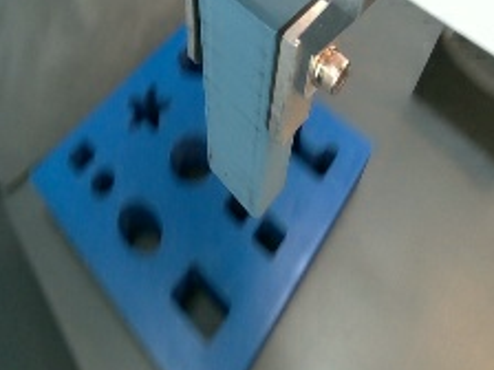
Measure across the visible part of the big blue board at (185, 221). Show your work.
True size ≈ 23.4 cm
Edges: (57, 147), (296, 285)
Size in the image = √((296 - 57)² + (285 - 147)²) = 276 px
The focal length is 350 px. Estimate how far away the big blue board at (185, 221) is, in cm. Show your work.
Distance = focal length · true size / size in the image = 350 · 23.4 / 276 = 29.7 cm
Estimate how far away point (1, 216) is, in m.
0.34
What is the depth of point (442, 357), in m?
0.28
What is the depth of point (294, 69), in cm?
11.2
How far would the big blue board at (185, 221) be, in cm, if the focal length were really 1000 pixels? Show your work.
Distance = focal length · true size / size in the image = 1000 · 23.4 / 276 = 84.8 cm
